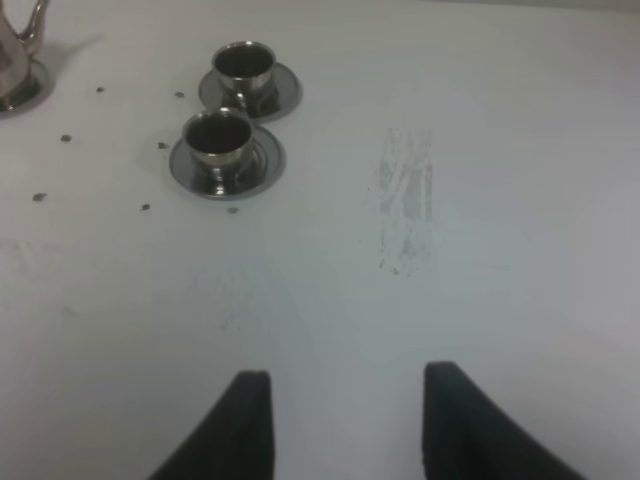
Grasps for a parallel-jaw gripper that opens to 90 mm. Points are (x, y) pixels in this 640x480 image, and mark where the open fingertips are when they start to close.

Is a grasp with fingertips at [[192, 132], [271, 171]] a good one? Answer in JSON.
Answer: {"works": true}

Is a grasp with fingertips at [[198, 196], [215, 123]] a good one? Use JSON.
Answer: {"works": true}

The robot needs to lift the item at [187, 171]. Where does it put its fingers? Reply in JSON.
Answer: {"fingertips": [[171, 173], [269, 139]]}

